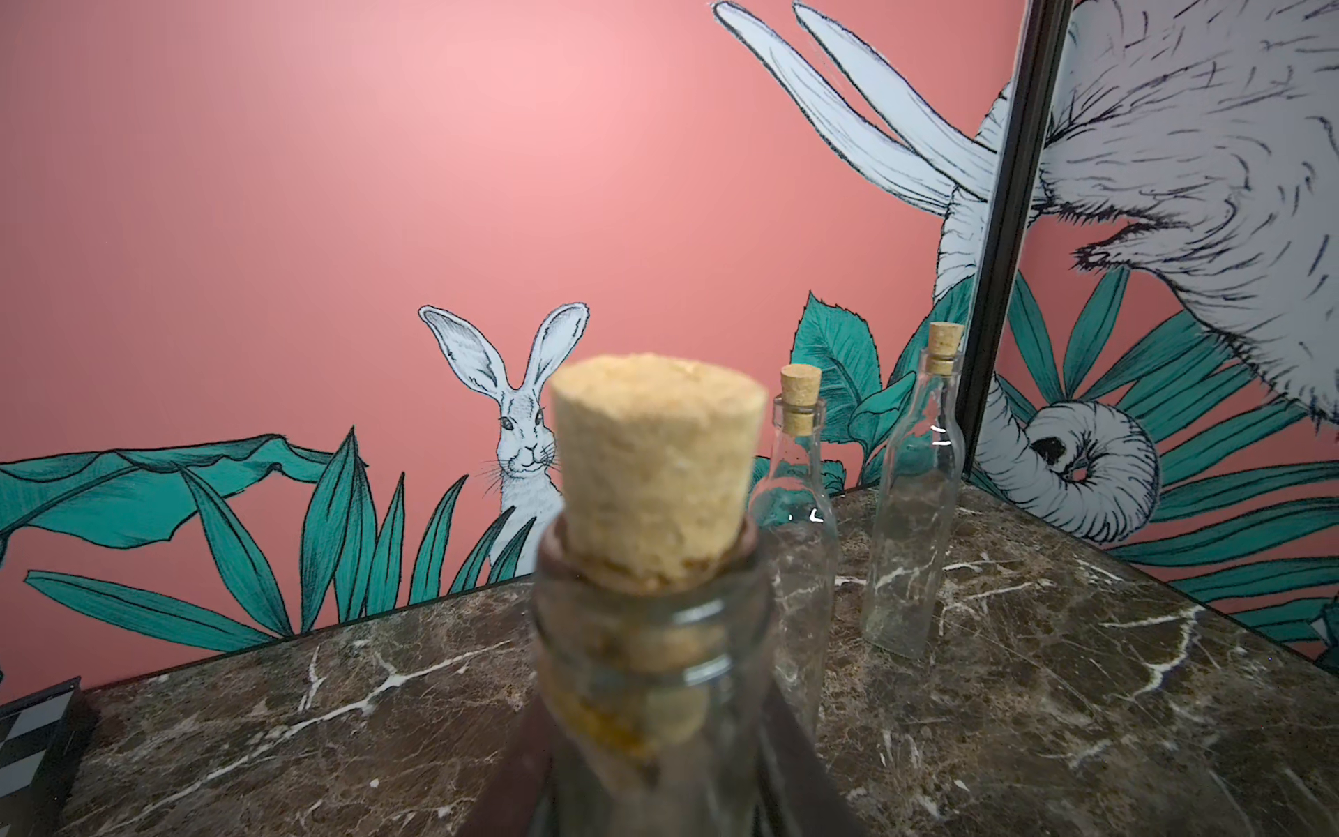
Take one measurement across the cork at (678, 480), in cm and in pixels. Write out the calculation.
Actual size ≈ 2.4 cm
Edge pixels: (561, 460), (746, 492)
Size in pixels = √((746 − 561)² + (492 − 460)²) = 188 px
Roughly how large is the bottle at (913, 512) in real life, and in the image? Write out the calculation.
Actual size ≈ 27.3 cm
Edge pixels: (890, 650), (947, 323)
Size in pixels = √((947 − 890)² + (650 − 323)²) = 332 px
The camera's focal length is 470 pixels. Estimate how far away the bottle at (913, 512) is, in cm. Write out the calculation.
Distance = focal length × actual size ÷ size in pixels = 470 × 27.3 ÷ 332 = 38.6 cm
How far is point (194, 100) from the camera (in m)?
0.36
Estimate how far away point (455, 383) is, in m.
0.48
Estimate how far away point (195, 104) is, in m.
0.36
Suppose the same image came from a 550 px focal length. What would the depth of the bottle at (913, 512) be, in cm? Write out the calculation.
Distance = focal length × actual size ÷ size in pixels = 550 × 27.3 ÷ 332 = 45.2 cm
